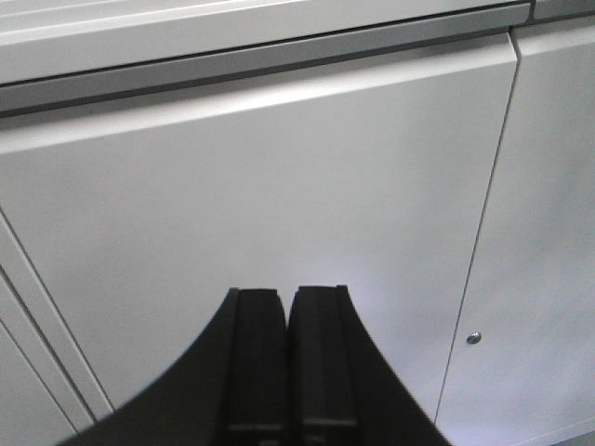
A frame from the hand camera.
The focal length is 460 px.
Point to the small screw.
(x=472, y=337)
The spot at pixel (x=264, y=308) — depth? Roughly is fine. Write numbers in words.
ninety-nine millimetres
